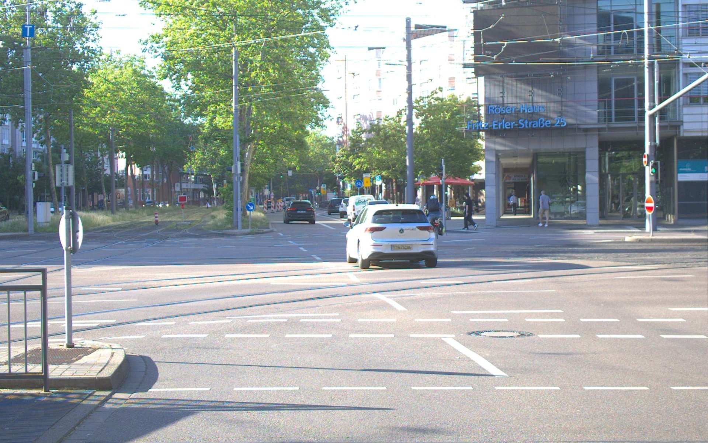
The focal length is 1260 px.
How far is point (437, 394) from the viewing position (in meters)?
10.0

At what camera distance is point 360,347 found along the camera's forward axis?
1317 cm

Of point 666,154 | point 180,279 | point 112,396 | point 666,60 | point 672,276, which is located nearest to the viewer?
point 112,396

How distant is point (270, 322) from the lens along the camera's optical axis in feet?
52.4

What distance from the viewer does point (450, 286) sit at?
2239cm

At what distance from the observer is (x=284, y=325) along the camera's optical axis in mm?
15495

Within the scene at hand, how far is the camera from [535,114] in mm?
63773

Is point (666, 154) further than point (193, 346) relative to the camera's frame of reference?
Yes

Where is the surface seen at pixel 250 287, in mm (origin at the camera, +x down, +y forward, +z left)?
(1229, 22210, 1776)

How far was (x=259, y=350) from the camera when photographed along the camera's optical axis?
13.0m

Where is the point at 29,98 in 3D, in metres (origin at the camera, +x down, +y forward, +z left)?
(-6.49, 69.32, 17.69)

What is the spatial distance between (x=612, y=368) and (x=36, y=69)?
65345 millimetres

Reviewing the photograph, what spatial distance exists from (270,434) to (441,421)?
4.04 ft

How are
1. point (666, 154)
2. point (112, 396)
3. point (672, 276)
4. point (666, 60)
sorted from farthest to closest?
point (666, 60)
point (666, 154)
point (672, 276)
point (112, 396)

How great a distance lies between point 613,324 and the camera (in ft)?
51.4

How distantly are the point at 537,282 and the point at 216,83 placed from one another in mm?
45310

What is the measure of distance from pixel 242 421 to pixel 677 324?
327 inches

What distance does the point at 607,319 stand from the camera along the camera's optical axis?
16.2 meters

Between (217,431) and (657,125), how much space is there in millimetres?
56101

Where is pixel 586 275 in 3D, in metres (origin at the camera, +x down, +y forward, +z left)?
(1.15, 24.95, -4.64)

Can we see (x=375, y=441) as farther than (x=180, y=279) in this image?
No

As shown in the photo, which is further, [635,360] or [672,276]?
[672,276]

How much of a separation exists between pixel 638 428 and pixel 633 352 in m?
4.51
